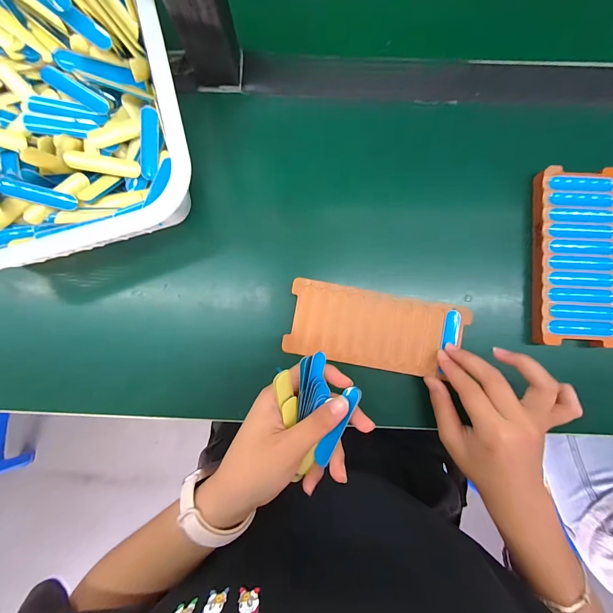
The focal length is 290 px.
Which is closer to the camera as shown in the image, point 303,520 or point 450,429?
point 450,429

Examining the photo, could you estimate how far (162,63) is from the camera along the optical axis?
23.2 centimetres

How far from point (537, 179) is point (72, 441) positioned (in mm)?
1367

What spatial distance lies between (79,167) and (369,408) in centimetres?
38.0

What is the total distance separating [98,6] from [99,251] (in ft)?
0.675

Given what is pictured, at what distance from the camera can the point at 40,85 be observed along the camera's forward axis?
9.90 inches

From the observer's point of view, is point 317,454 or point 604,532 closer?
point 317,454

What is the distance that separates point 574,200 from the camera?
28.5 cm

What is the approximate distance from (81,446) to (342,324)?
45.49 inches

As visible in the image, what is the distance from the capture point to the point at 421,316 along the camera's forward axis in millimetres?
281

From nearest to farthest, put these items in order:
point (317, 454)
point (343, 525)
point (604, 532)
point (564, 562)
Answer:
point (317, 454), point (564, 562), point (343, 525), point (604, 532)

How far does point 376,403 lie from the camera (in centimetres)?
33.2

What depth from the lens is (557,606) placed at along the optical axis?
23.7cm

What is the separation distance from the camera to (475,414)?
0.773 ft

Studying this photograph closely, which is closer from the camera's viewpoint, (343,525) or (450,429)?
(450,429)

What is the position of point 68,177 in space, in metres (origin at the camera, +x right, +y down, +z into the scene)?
(-0.216, -0.118, 0.261)

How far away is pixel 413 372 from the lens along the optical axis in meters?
0.280

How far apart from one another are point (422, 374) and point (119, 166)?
34.8 centimetres

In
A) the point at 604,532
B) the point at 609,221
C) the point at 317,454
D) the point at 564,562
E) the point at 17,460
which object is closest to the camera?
the point at 317,454

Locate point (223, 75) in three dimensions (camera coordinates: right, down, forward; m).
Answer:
(-0.084, -0.233, 0.289)

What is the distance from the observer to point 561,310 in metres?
0.279

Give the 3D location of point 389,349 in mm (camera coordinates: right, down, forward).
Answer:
(81, 43, 282)

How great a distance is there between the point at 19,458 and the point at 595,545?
1494 millimetres
